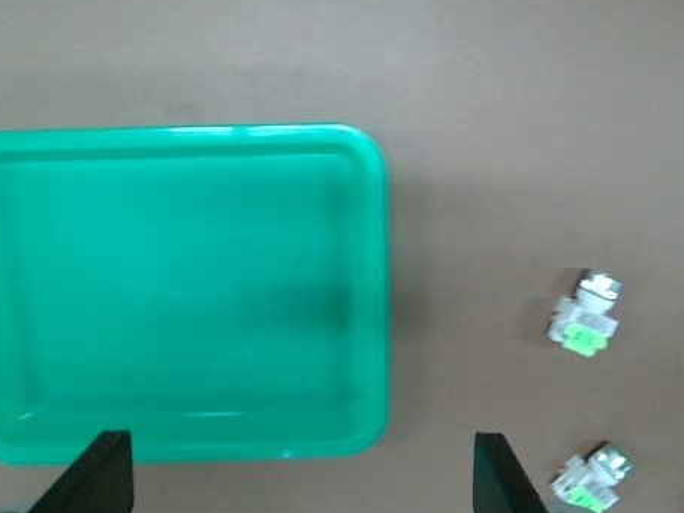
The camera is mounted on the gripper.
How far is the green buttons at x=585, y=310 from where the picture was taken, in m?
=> Estimated at 0.460 m.
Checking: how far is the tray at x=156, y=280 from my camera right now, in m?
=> Maybe 0.468 m.
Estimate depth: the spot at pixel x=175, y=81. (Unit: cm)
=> Its depth is about 43.0 cm.
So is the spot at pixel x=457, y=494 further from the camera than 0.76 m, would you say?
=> no
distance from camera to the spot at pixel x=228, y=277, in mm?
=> Around 468 mm.
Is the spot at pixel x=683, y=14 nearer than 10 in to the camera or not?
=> no
